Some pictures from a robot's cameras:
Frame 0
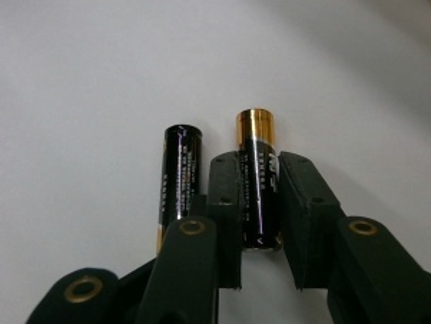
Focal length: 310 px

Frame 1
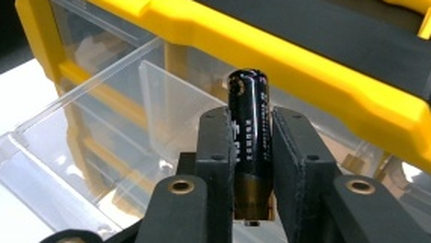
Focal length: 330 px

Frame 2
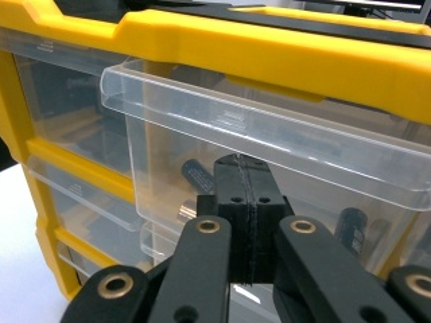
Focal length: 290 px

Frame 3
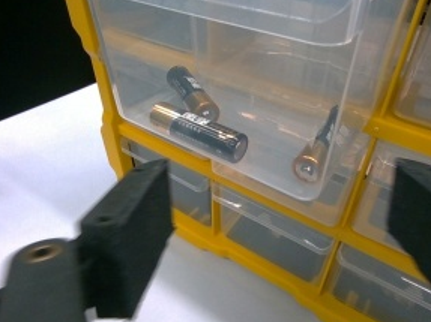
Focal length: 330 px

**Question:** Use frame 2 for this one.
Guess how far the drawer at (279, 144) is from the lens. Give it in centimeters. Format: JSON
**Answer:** {"result_cm": 8.0}

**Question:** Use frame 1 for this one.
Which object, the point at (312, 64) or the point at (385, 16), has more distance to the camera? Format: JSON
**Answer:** {"result": "point at (385, 16)"}

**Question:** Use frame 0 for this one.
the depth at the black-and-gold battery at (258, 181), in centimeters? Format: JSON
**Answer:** {"result_cm": 8.8}

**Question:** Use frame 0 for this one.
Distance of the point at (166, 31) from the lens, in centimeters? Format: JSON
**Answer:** {"result_cm": 14.4}

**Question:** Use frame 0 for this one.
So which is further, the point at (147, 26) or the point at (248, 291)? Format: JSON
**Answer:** {"result": "point at (147, 26)"}

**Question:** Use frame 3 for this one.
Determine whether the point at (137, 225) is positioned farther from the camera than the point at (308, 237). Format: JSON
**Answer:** {"result": false}

